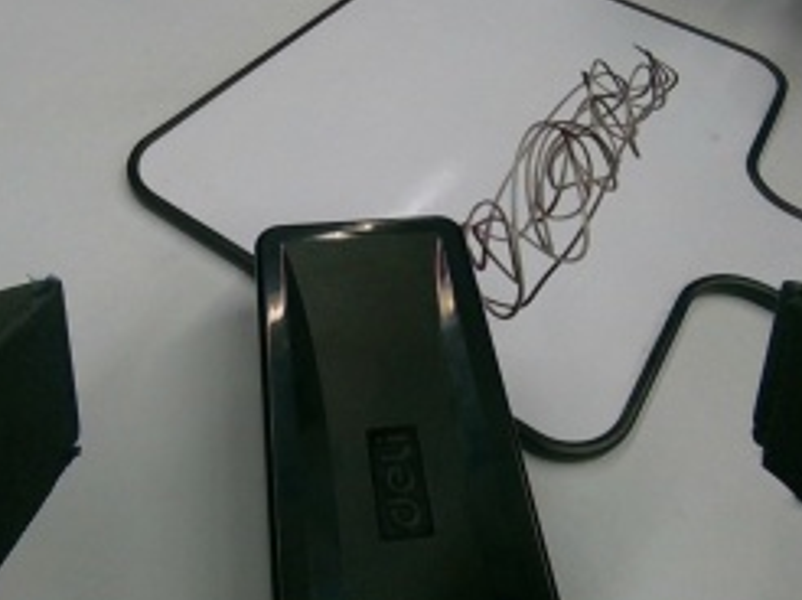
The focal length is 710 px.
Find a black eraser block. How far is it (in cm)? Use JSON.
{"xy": [405, 542], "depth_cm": 12.6}
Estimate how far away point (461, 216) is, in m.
0.216
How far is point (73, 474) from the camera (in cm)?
16.1
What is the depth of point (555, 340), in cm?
19.0
